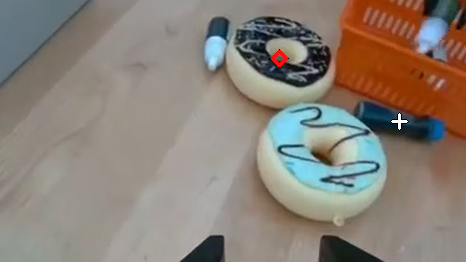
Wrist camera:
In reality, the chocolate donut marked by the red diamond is 0.077 m wide.
